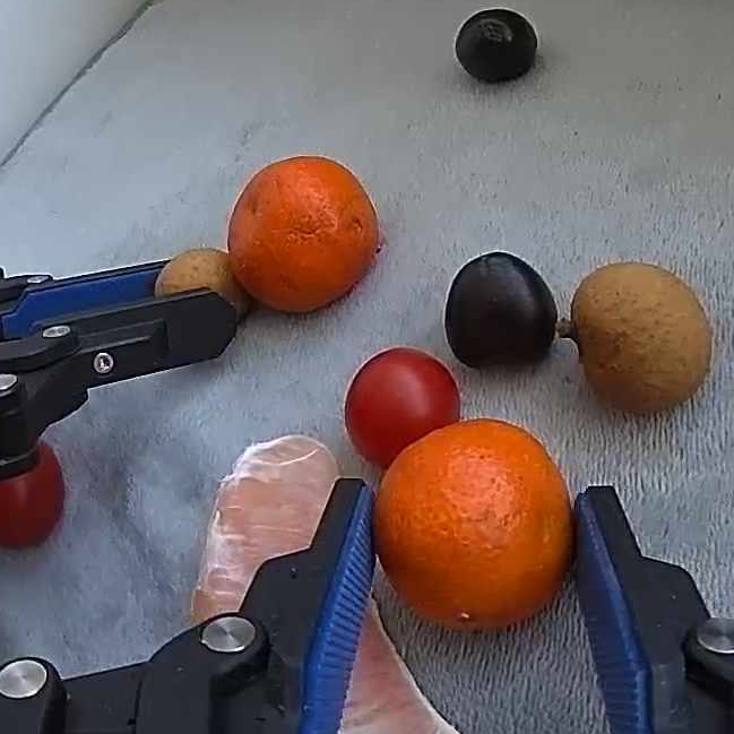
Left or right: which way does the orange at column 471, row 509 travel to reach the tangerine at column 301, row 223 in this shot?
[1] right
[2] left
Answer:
2
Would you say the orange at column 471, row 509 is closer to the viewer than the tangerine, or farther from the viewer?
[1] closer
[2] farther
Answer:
1
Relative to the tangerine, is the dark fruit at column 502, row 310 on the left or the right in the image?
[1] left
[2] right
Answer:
2
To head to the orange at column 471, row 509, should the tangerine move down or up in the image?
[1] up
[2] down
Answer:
2
